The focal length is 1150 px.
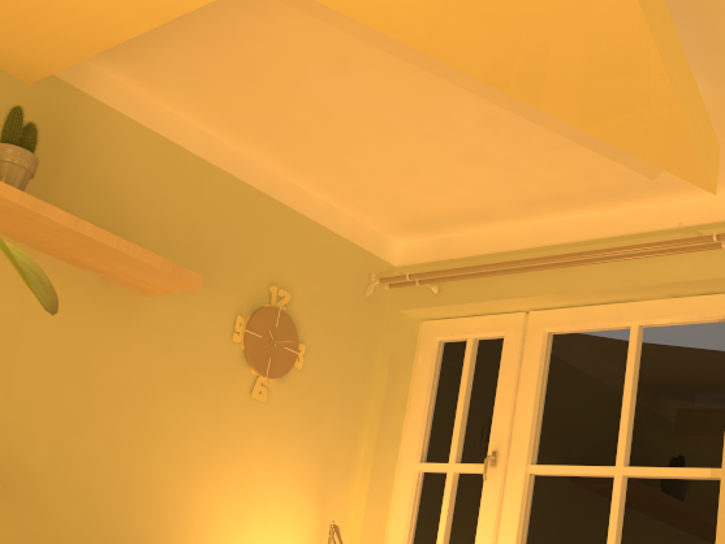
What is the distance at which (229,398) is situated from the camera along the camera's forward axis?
13.4ft

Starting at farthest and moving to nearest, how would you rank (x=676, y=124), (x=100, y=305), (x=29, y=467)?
(x=100, y=305)
(x=29, y=467)
(x=676, y=124)

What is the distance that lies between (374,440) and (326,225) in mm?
873

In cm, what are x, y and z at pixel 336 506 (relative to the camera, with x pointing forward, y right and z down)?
(444, -10, 91)

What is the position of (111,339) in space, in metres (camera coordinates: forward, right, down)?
(3.74, -0.82, 0.22)

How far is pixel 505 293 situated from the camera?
14.4 ft

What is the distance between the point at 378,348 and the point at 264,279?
2.20 ft

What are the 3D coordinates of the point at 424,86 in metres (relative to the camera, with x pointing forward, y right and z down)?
(3.57, 0.19, -0.57)

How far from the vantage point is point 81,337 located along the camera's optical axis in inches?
144

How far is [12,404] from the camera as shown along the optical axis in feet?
11.3

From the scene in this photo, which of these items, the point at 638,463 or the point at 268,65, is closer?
the point at 268,65

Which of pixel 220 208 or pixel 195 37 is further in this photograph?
pixel 220 208

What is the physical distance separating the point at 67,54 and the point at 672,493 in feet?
7.74

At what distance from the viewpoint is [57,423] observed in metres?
3.56

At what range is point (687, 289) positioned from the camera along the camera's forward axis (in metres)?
3.98

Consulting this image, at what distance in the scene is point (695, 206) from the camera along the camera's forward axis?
3989mm

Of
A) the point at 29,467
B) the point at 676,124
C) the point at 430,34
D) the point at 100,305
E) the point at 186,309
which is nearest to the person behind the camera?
the point at 430,34

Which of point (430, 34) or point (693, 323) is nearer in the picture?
point (430, 34)

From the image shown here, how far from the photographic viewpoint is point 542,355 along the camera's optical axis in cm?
435

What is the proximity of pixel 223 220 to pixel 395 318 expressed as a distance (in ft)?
3.09

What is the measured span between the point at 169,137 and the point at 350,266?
99 cm

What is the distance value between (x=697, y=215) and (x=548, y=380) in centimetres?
81

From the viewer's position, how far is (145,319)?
3.85 m
